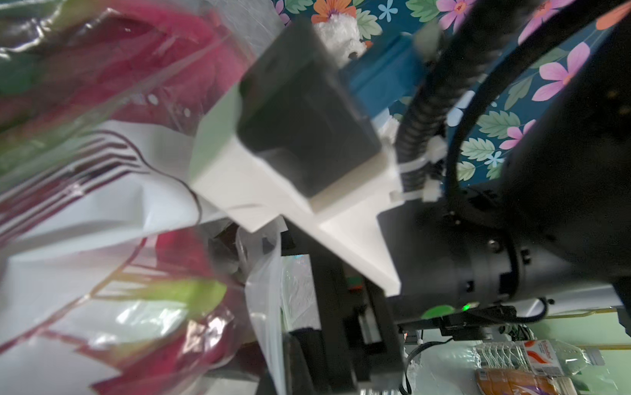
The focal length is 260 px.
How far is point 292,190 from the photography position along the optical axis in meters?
0.06

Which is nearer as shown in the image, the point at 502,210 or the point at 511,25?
the point at 511,25

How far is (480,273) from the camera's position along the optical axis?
106 mm

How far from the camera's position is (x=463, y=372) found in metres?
0.62

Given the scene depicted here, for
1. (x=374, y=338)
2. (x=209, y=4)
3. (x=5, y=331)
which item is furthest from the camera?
(x=209, y=4)

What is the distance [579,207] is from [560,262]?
0.119 feet

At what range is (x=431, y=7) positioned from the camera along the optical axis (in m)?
0.50

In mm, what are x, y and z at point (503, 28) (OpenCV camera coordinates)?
(36, -31, 55)

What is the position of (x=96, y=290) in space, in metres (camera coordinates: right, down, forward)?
(-0.055, 0.022, 0.057)

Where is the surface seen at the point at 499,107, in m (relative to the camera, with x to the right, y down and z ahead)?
(0.357, -0.164, 0.550)

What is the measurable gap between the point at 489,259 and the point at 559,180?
1.42 inches

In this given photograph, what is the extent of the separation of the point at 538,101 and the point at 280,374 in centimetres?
65.9

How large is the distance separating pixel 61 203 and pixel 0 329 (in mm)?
26

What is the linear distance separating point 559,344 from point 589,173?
87.6cm

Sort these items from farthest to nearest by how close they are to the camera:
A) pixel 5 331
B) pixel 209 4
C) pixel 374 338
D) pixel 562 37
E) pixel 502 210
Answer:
pixel 209 4 > pixel 502 210 > pixel 374 338 > pixel 562 37 > pixel 5 331

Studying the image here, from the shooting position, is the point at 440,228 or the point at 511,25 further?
the point at 440,228

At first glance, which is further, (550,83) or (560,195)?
(550,83)

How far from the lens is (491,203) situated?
112 millimetres

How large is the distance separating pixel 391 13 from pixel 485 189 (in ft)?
1.71

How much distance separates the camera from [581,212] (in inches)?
3.17

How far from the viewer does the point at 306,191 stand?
66 millimetres

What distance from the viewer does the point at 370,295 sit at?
96 millimetres

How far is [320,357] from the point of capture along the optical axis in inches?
3.45
